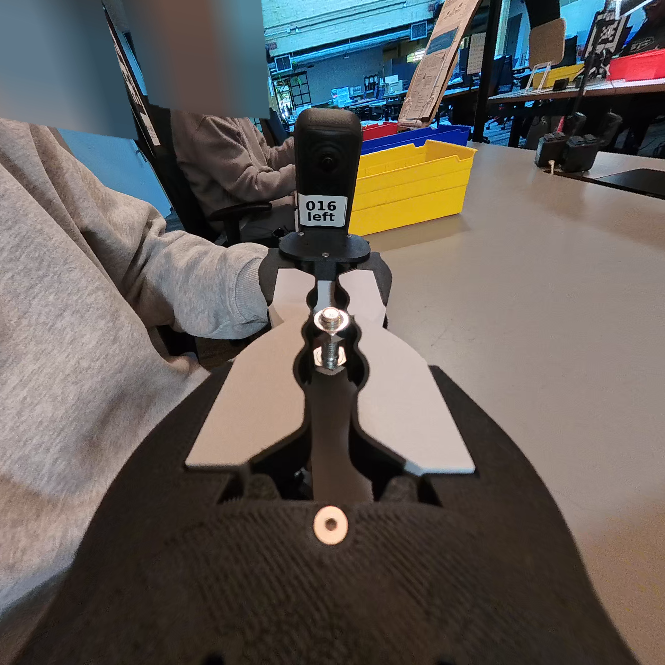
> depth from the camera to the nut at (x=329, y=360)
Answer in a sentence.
In camera coordinates, the nut at (x=329, y=360) has a depth of 14 cm.
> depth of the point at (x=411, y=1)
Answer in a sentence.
In camera coordinates, the point at (x=411, y=1) has a depth of 489 cm.
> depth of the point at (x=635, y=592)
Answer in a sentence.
In camera coordinates, the point at (x=635, y=592) has a depth of 13 cm.
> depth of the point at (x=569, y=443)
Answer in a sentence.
In camera coordinates, the point at (x=569, y=443) has a depth of 19 cm.
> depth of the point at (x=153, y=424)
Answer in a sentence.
In camera coordinates, the point at (x=153, y=424) has a depth of 25 cm.
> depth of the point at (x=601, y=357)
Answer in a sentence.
In camera coordinates, the point at (x=601, y=357) has a depth of 24 cm.
